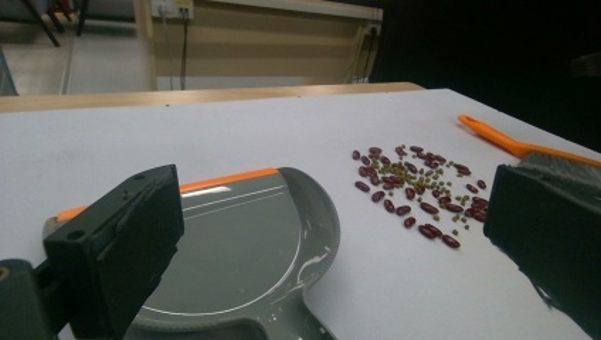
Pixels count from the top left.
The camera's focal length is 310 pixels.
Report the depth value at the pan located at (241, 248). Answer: 21.8 cm
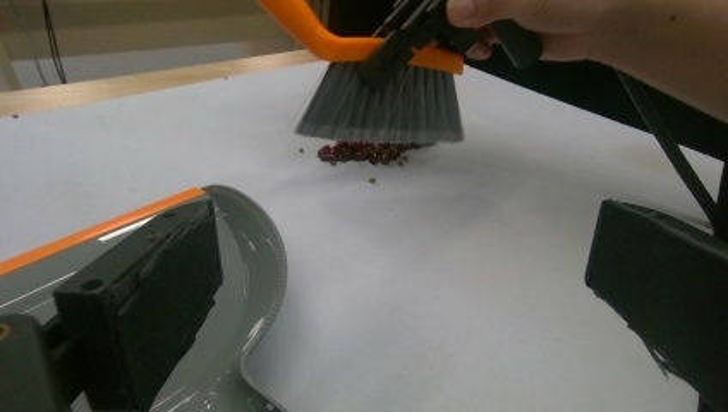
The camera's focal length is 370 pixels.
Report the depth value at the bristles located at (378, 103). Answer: 28.7 cm
